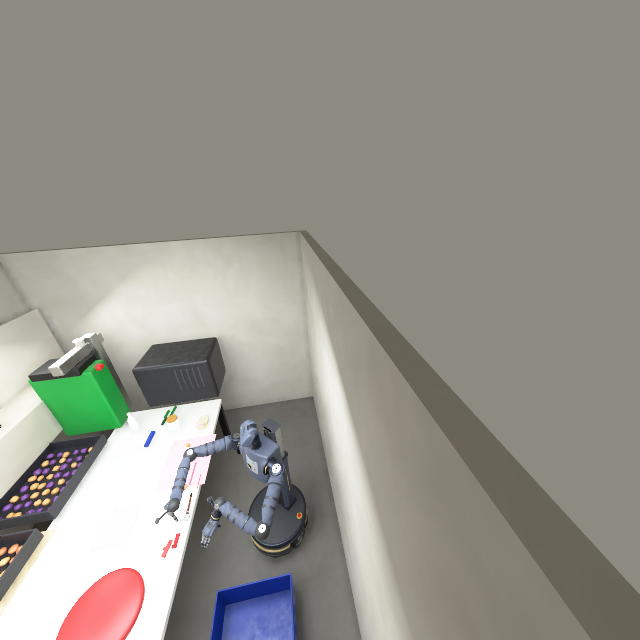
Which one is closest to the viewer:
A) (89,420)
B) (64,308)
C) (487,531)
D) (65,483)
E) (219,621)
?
(487,531)

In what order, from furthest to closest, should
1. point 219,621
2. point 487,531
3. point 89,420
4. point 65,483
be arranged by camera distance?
point 89,420, point 65,483, point 219,621, point 487,531

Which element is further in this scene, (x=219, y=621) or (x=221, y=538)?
(x=221, y=538)

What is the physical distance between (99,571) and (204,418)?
3.952 ft

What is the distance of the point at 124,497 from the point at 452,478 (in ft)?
8.678

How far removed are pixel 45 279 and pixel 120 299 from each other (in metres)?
0.684

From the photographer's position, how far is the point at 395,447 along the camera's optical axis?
0.693 metres

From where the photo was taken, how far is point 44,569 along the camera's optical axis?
165.0 centimetres

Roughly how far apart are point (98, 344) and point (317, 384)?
2284 millimetres

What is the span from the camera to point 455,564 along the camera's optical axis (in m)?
0.462

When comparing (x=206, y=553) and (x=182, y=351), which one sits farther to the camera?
(x=182, y=351)

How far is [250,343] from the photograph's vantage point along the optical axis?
3393mm

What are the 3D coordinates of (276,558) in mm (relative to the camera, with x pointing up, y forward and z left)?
(-2084, 2228, 380)

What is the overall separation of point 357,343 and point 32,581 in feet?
8.431

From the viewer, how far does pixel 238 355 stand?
3.442m

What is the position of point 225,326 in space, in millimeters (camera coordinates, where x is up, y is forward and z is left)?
(-82, 3229, 1197)

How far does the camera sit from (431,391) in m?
0.541

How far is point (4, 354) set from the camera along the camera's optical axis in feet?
7.766

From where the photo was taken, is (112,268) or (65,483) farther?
(112,268)

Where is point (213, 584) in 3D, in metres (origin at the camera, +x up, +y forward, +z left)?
(-2.178, 2.099, 0.877)

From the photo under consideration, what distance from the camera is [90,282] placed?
2.753m

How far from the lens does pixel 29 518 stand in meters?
1.843

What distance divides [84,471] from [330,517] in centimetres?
223.2
